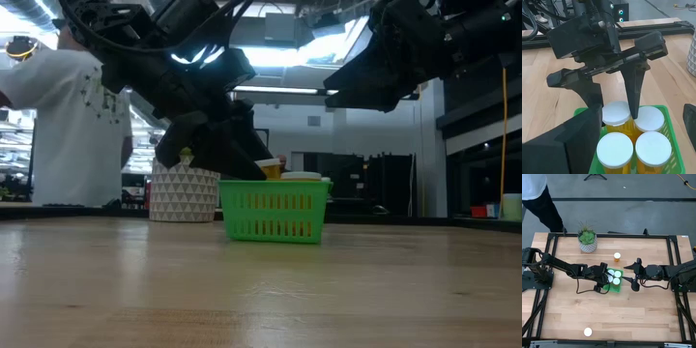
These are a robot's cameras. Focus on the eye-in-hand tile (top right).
1. how far do I still have to push forward to be even with the basket seen at (667, 115)
(Unit: cm)
12.3cm
2. Move the jaws to point at the basket seen at (667, 115): how far each way (cm)?
Right: 5.1cm, down: 7.5cm
